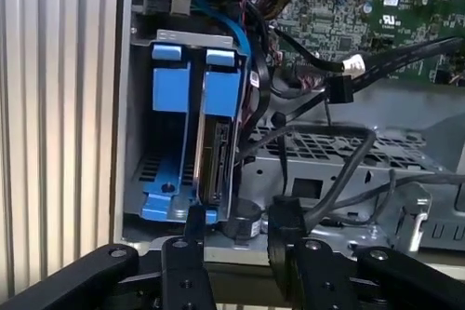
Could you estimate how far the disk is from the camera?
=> 23.5 centimetres
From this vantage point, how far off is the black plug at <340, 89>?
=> 18.2 centimetres
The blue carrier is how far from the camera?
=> 21.9 centimetres
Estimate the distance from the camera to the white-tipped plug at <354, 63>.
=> 22.9 centimetres
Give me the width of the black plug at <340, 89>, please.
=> 1.3 centimetres
